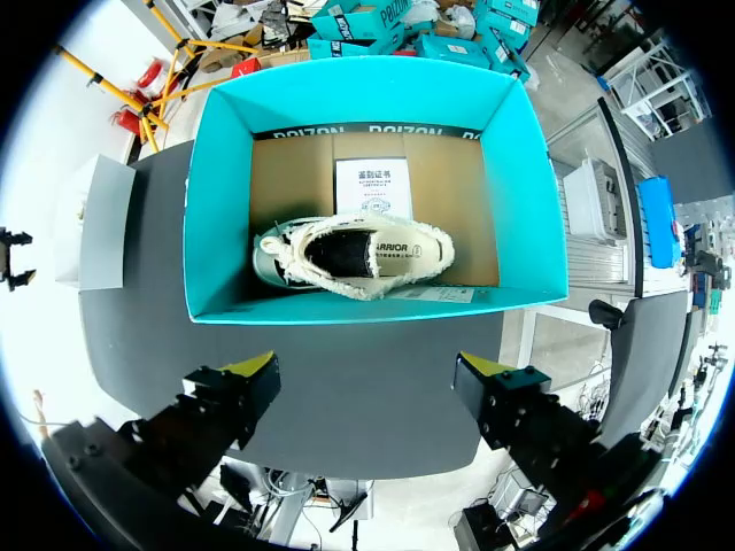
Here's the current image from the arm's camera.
Query: Is the surface at (x=180, y=331) nearer to the camera than the surface at (x=340, y=264), or the other way round?
Result: surface at (x=340, y=264)
Query: From the camera, how far is the teal cardboard shoebox near (x=368, y=109) (inches)? Leave out the unit.
Result: 11.2
Query: I need to know: is the surface at (x=216, y=153) nearer the camera than the surface at (x=179, y=149) is? Answer yes or no.
Result: yes
Query: Need to know if the surface at (x=403, y=133) is further from the camera than the surface at (x=481, y=106). Answer yes or no.
Result: yes
Query: If I'm looking through this camera, how far away is the surface at (x=185, y=308) (inches)? Leave out the unit.
Result: 13.6
Query: what is distance between the surface at (x=179, y=149) and the teal cardboard shoebox near (x=368, y=109)
Measure in inches. Leave out the unit.
Result: 16.0
Query: What distance is there between the surface at (x=481, y=106) and the surface at (x=185, y=308) (inches)? Leave out the unit.
Result: 23.3
